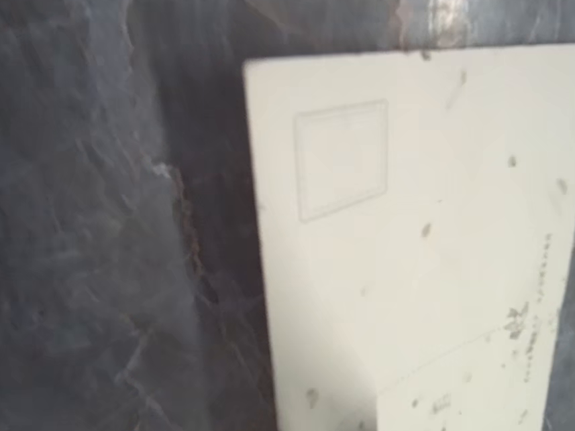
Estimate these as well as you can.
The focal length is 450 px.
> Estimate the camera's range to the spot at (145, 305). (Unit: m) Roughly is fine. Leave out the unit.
0.11
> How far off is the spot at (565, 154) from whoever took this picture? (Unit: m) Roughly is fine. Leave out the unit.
0.11
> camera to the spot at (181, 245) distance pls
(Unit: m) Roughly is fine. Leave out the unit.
0.11
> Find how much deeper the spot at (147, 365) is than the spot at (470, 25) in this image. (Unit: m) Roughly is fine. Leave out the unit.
0.02
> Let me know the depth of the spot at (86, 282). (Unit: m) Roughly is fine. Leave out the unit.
0.11
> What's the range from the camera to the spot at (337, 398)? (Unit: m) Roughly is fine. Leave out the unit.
0.10
